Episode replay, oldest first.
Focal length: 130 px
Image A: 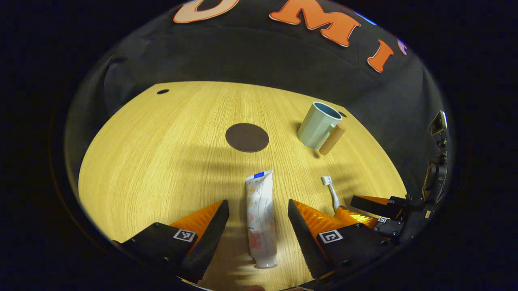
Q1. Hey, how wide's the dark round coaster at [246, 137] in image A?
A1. about 9.5cm

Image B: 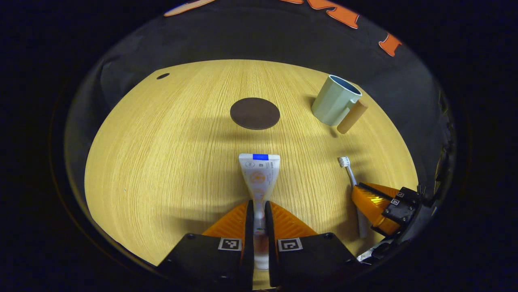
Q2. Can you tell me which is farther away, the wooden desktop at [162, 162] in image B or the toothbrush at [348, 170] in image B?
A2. the toothbrush

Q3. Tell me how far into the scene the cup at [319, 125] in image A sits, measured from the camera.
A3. about 24.8cm

